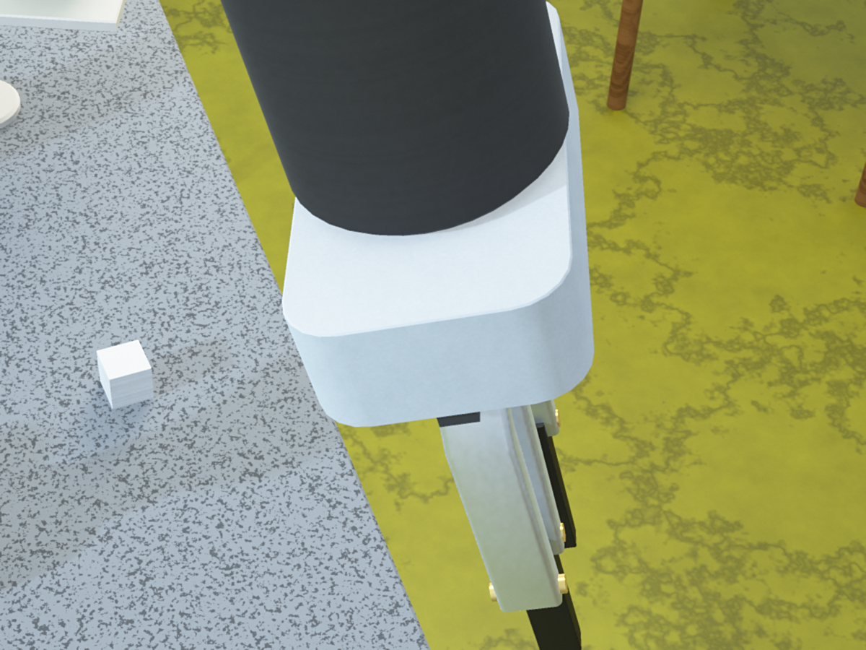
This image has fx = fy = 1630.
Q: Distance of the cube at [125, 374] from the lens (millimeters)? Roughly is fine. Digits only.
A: 862
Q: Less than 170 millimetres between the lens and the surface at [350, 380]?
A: nope
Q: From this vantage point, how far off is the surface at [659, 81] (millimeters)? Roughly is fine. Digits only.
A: 2407
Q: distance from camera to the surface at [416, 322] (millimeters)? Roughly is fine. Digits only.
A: 297
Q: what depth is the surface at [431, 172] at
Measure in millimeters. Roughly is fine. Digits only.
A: 300
